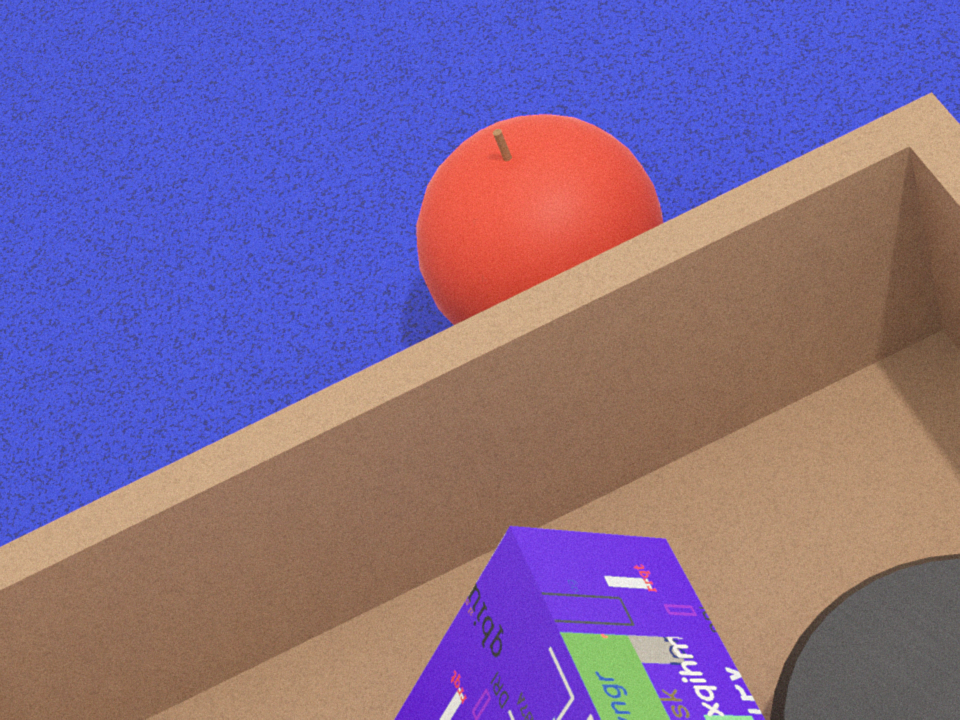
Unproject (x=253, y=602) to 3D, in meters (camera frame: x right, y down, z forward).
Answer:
(-0.060, 0.064, 0.495)

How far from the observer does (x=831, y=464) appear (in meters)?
0.498

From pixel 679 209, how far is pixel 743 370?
0.308 ft

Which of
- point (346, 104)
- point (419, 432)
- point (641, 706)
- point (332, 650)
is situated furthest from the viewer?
point (346, 104)

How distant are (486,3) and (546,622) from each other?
341mm

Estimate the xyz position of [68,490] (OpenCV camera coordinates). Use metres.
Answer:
(-0.127, 0.040, 0.581)

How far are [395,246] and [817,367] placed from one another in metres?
0.159

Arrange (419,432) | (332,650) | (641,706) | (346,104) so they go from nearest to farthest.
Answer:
(641,706) < (419,432) < (332,650) < (346,104)

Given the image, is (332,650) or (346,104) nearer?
(332,650)

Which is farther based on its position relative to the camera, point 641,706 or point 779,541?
point 779,541

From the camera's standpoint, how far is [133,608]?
48.1cm

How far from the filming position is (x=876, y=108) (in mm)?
580

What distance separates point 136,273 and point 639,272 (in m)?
0.232

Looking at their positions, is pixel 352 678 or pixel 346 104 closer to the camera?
pixel 352 678

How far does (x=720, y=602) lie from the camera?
18.98 inches

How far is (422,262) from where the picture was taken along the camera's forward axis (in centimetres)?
53.4

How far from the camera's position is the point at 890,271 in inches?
19.36

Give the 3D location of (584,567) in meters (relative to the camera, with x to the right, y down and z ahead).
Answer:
(0.022, 0.044, 0.398)

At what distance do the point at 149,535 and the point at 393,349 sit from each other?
13.3cm

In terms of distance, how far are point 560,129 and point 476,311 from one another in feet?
0.184

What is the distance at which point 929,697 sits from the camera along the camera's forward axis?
410mm

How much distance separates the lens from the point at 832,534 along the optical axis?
48.5cm

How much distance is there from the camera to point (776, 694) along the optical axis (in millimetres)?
425
